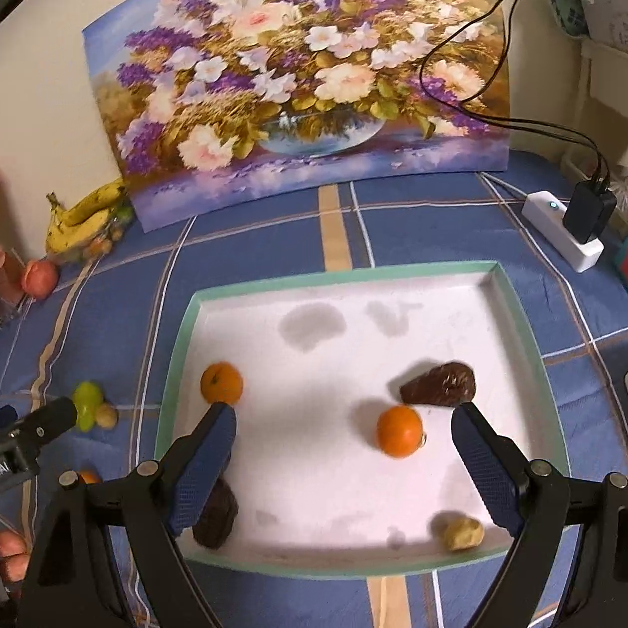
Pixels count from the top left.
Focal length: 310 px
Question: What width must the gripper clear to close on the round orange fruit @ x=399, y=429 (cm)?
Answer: roughly 2.9 cm

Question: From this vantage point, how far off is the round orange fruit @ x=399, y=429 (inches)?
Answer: Estimated at 6.9 in.

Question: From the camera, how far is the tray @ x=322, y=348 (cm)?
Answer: That's 24.8 cm.

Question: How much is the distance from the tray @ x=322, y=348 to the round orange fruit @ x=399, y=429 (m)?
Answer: Estimated: 0.099 m.

